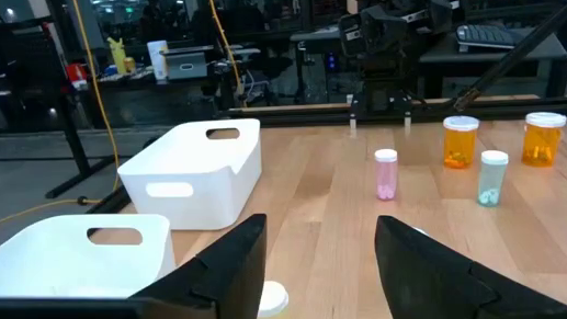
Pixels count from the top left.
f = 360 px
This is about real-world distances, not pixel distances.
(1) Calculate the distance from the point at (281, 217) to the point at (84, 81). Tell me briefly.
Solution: It comes to 222.9 centimetres.
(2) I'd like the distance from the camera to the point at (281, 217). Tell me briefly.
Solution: The depth is 44.7 centimetres.
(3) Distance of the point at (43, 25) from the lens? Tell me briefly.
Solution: I'd say 215.1 centimetres.
